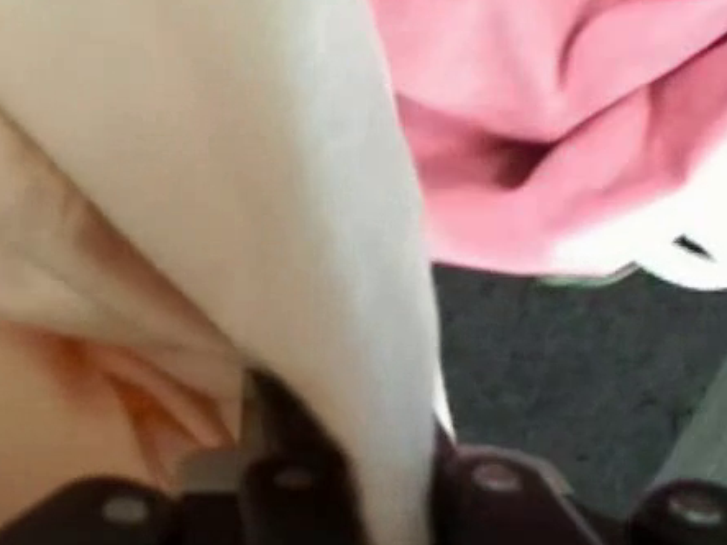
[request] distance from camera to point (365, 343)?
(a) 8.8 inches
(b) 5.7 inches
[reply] b
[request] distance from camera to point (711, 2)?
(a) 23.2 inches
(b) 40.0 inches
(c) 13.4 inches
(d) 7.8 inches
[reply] c
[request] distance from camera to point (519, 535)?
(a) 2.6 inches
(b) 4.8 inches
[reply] b
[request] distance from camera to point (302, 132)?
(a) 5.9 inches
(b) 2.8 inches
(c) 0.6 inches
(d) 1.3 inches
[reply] a
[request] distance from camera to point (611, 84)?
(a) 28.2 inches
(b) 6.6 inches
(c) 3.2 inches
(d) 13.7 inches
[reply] d
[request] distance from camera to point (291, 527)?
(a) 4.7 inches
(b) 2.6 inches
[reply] a
